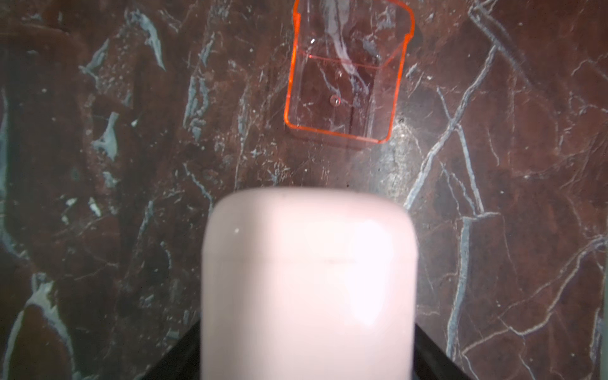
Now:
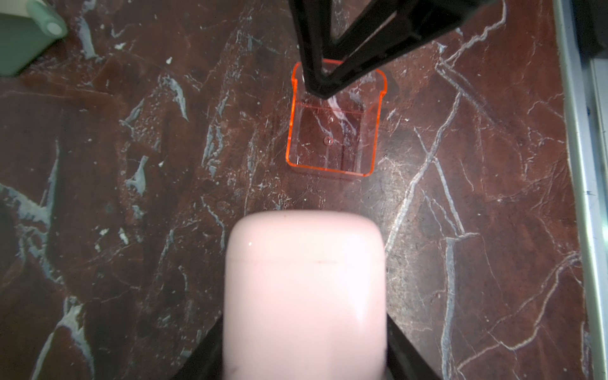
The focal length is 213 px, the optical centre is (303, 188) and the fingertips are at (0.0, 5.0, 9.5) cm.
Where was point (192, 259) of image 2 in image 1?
[176, 235]
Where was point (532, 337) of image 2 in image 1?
[543, 322]
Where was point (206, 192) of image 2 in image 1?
[189, 158]
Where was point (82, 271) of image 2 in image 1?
[49, 245]
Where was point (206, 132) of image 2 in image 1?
[188, 86]
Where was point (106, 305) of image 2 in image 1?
[80, 283]
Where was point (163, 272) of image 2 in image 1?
[143, 248]
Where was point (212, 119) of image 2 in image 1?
[195, 69]
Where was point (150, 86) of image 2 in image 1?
[115, 24]
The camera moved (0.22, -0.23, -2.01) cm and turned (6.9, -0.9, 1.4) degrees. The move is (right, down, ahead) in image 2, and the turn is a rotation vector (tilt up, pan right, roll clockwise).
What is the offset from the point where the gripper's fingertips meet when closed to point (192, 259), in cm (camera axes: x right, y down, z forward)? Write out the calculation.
In image 1: (176, 235)
Lens distortion: small
Without the rotation = (176, 235) rotated by (-6.9, 0.9, -1.4) degrees = (178, 265)
Disparity in x = 178 - 192 = -14 px
Pixels from centre = 178 - 303 = -125 px
Depth = (focal length * move right - pixels from centre * move ahead) / disparity = (213 * 0.22 - (-125) * (-2.01)) / (-14) = (46.86 - 251.25) / (-14) = -204.39 / (-14) = 14.6 cm
Right of the camera ~ -7.6 cm
Down from the camera ~ 4.6 cm
From the fingertips = (right, down, depth) - fingertips = (-7.6, 4.6, 14.6) - (0.0, 5.0, 9.5) = (-7.6, -0.4, 5.1) cm
Between the fingers? no
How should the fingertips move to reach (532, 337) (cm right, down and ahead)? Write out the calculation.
In image 1: (543, 322)
Lens distortion: small
Without the rotation = (543, 322) rotated by (-6.9, 0.9, -1.4) degrees = (577, 357)
Disparity in x = 577 - 532 = 45 px
Pixels from centre = 577 - 303 = 274 px
Depth = (focal length * move right - pixels from centre * move ahead) / disparity = (213 * 0.22 - 274 * (-2.01)) / 45 = (46.86 - (-550.74)) / 45 = 597.6 / 45 = 13.3 cm
Right of the camera ~ 14.3 cm
Down from the camera ~ 8.7 cm
From the fingertips = (right, down, depth) - fingertips = (14.3, 8.7, 13.3) - (0.0, 5.0, 9.5) = (14.3, 3.7, 3.8) cm
Between the fingers? no
